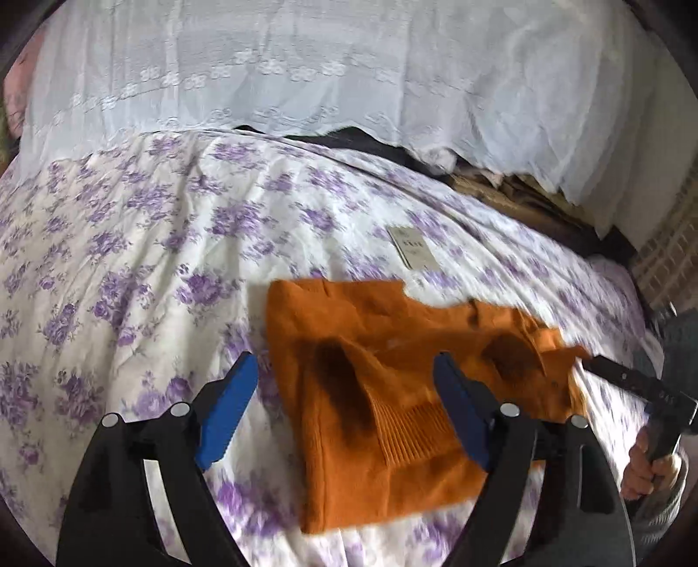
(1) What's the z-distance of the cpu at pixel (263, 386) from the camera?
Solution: Can't see any cpu
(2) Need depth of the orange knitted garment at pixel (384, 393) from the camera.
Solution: ~13.7 centimeters
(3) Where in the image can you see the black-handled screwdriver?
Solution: No black-handled screwdriver in view
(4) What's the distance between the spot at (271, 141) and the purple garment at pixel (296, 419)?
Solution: No purple garment in view
